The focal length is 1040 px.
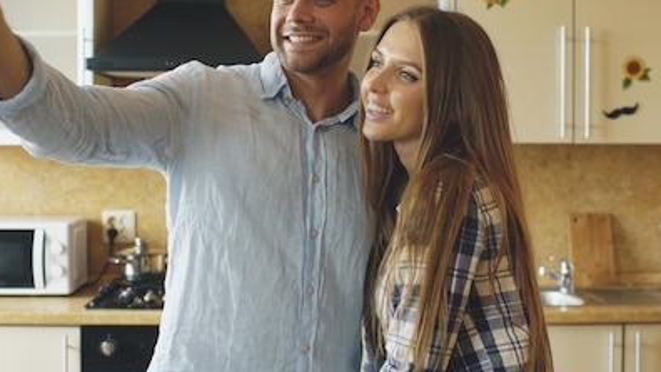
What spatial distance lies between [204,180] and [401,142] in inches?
12.6

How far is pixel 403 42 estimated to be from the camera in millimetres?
1670

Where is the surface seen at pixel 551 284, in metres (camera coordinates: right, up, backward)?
(0.80, -0.36, -3.81)

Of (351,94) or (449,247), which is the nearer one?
(449,247)

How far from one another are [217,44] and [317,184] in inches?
71.9

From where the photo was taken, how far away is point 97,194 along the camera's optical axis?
3.83 metres

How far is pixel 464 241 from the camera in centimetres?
154

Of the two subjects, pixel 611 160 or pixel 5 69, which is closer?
pixel 5 69

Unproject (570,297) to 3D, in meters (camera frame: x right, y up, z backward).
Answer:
(0.82, -0.38, -3.59)

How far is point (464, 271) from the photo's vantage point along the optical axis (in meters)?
1.53

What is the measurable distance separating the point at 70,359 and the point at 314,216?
1.77 m

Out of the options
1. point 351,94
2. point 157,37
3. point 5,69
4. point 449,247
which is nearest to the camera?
point 5,69

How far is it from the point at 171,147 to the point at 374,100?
328 millimetres

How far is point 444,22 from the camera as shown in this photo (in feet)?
5.43

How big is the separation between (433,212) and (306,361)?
0.97 feet

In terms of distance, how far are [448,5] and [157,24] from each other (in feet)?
3.18

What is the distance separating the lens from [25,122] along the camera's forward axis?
1233 mm

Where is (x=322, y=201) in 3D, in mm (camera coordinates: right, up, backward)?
(-12, -24, -1645)

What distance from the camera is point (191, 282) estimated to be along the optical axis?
5.30 ft

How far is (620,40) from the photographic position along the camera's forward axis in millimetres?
3474

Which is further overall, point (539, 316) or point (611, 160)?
point (611, 160)

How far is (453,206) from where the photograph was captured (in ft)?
5.04

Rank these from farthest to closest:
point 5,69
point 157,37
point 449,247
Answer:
point 157,37 → point 449,247 → point 5,69
